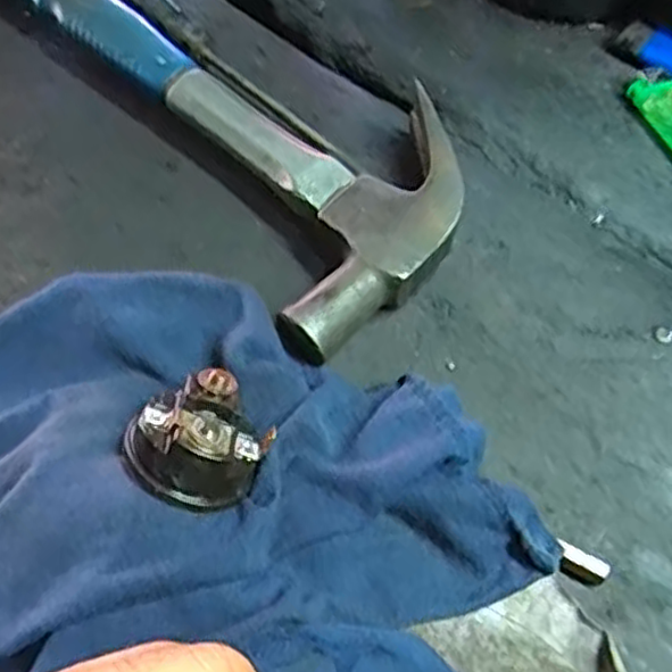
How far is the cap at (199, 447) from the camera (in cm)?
26.9
